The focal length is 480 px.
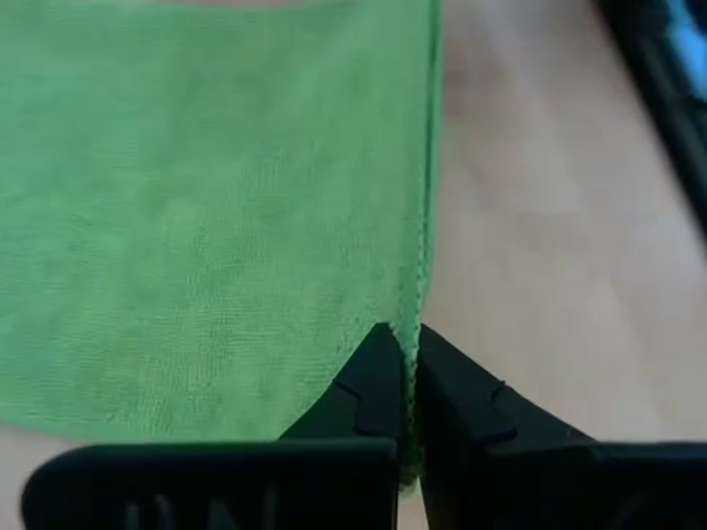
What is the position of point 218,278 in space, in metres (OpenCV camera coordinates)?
(-0.054, 0.006, 0.192)

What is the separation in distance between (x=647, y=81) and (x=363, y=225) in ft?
0.538

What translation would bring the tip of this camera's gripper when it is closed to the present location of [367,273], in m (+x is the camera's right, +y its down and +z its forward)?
(-0.005, -0.017, 0.083)

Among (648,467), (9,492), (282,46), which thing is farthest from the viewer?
(282,46)

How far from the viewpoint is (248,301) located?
0.621 feet

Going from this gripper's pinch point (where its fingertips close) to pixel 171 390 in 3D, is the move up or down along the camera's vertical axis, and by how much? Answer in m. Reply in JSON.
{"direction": "down", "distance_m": 0.027}

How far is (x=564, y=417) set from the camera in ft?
0.601

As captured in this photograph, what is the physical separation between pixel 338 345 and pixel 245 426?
0.045m

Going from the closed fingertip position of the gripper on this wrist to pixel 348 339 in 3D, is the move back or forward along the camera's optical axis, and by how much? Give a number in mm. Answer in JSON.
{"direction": "forward", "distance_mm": 75}

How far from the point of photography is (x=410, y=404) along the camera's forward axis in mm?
83

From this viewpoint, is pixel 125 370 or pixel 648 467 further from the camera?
pixel 125 370

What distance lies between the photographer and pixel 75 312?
0.612 feet

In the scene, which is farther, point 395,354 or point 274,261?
point 274,261

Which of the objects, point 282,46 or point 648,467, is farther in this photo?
point 282,46

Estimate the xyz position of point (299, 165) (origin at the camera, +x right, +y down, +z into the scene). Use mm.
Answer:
(-23, -43, 209)

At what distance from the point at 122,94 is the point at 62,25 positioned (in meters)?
0.053

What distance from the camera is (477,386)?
7.4 cm

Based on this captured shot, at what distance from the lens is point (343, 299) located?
189mm

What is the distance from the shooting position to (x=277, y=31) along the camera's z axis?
0.763 ft

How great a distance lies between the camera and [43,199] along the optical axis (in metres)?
0.202

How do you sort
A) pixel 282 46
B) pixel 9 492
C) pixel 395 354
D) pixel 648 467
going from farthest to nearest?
pixel 282 46 → pixel 9 492 → pixel 395 354 → pixel 648 467

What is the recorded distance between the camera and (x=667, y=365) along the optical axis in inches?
7.51

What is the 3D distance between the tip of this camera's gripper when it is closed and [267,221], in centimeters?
10.9

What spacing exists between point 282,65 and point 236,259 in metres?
0.099

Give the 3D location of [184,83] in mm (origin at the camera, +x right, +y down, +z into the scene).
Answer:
(-79, -85, 222)

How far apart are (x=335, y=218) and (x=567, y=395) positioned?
11.7cm
